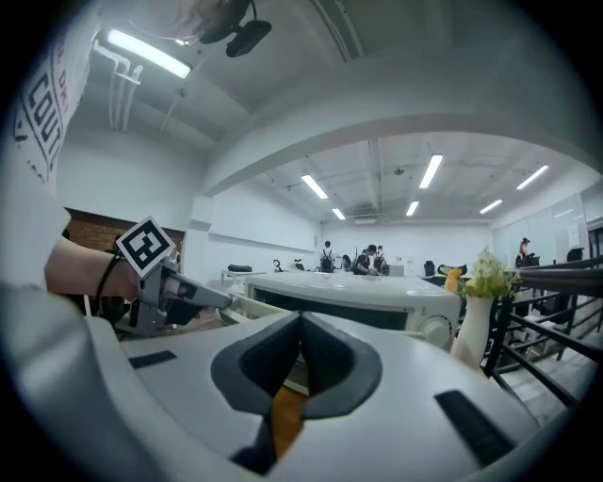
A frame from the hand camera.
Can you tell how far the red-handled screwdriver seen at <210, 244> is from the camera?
No red-handled screwdriver in view, so I can't say.

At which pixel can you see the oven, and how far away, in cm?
<376, 299>, 19 centimetres

